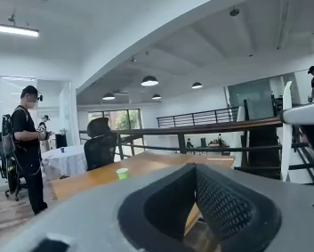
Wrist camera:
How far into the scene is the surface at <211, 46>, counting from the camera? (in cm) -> Approximately 444.3 centimeters.
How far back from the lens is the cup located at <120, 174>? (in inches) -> Approximately 36.3 inches.
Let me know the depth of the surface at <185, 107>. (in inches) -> Approximately 326.3 inches.
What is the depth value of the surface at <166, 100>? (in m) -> Approximately 9.018 meters.
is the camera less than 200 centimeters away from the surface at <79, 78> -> No.
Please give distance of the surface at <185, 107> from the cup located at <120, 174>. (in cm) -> Approximately 776.8 centimeters.
